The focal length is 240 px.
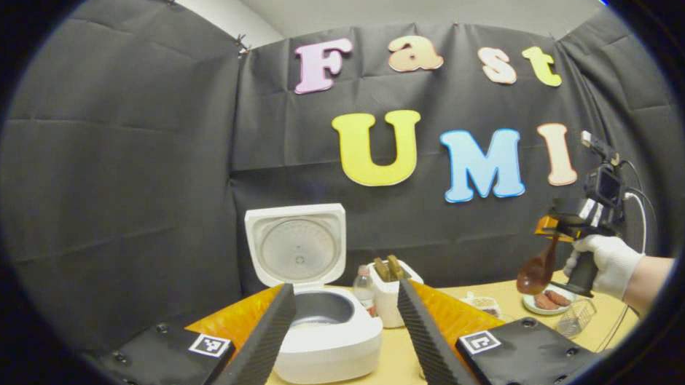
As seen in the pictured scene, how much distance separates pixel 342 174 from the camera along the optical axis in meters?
0.933

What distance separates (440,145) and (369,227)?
1.533 ft

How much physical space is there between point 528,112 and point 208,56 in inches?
61.50

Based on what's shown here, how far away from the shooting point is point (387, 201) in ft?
2.950

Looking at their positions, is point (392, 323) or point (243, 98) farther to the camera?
point (243, 98)

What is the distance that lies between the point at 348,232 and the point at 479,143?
0.677 metres

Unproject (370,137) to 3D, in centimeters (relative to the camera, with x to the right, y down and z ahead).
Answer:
(11.3, -24.9, 90.6)

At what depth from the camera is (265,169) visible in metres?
0.999

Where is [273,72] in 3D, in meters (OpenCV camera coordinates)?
(-0.361, -0.707, 1.023)

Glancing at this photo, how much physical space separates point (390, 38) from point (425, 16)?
5.917ft

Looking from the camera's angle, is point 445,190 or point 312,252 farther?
point 445,190

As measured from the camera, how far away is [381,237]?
0.908 meters

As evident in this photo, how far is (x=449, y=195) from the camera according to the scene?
83.5 centimetres

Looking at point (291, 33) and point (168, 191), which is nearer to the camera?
point (168, 191)

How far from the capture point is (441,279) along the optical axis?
856 millimetres

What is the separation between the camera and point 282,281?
2.014ft

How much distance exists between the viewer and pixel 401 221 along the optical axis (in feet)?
2.917

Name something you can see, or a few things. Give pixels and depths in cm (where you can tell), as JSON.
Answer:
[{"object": "dark wooden spoon", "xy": [538, 271]}, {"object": "white rice cooker", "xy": [328, 344]}, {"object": "small dish", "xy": [481, 303], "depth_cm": 58.2}, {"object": "small bottle", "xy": [364, 286], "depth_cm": 63.5}, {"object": "white toaster", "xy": [395, 300]}]
